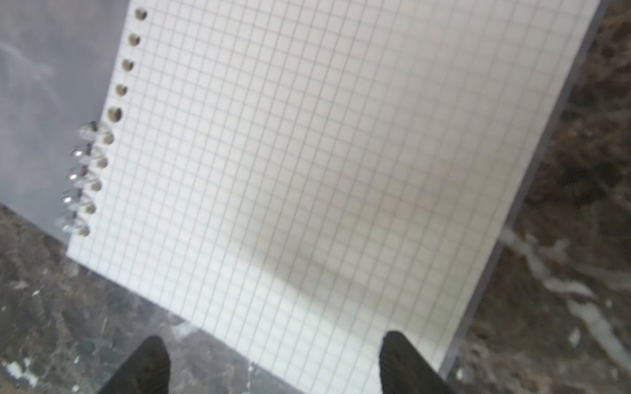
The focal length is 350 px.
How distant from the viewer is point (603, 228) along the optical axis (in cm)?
11.1

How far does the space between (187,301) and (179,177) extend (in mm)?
48

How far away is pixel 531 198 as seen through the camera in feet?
0.370

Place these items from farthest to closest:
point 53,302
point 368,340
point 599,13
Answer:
point 53,302, point 368,340, point 599,13

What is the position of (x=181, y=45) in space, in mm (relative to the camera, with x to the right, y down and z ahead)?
(-53, -56, 126)

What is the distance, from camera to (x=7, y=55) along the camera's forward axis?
0.473 ft

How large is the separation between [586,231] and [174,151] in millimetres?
138

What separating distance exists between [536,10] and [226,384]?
0.161 metres

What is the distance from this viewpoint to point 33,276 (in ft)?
0.522

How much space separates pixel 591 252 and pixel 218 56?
0.432ft

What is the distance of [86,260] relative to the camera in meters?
0.150

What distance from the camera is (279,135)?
12.4 cm

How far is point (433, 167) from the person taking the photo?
0.116m

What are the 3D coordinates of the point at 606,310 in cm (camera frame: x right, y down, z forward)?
(8.1, 2.9, 11.4)

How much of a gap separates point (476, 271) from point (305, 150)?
2.54 inches

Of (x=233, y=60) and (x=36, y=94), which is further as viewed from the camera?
(x=36, y=94)

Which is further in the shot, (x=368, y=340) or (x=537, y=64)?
(x=368, y=340)

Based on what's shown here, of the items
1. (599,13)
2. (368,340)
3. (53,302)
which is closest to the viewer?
(599,13)

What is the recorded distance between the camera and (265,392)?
0.461 ft

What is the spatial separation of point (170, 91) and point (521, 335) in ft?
0.471

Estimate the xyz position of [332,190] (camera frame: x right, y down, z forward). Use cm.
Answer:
(0.5, -0.3, 12.4)

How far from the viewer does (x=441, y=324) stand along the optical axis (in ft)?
0.405
